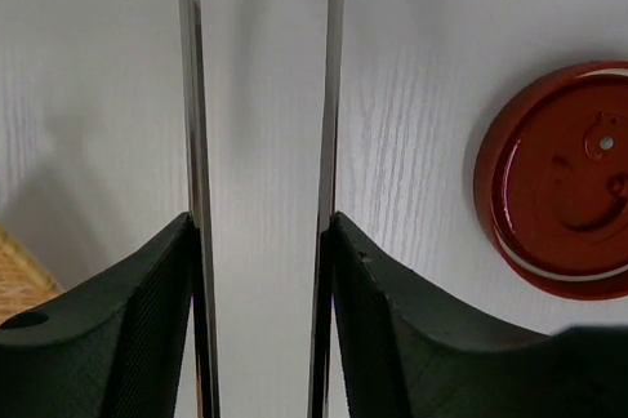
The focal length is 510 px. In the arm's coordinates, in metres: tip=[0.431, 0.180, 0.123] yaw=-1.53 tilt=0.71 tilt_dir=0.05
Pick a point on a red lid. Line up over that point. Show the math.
Red lid: at (580, 173)
Going straight down, the gripper lands at: (263, 161)
Offset right in the image ≈ 0.156 m
Offset up in the image ≈ -0.003 m
Image right, in the arm's axes = (cos(yaw), sin(yaw)) = (cos(-1.53), sin(-1.53)) = (0.041, -0.999)
Image up, in the arm's axes = (-sin(yaw), cos(yaw)) = (0.999, 0.041)
Move = offset right * image right + offset up * image up = 0.156 * (0.041, -0.999) + (-0.003) * (0.999, 0.041) = (0.003, -0.156) m
Target = tip + move = (0.431, 0.180) + (0.003, -0.156) = (0.434, 0.024) m
Length of the move = sqrt(0.003^2 + (-0.156)^2) = 0.156 m
Lined up before moving (within 0.02 m)? 0.156 >= 0.02, so no
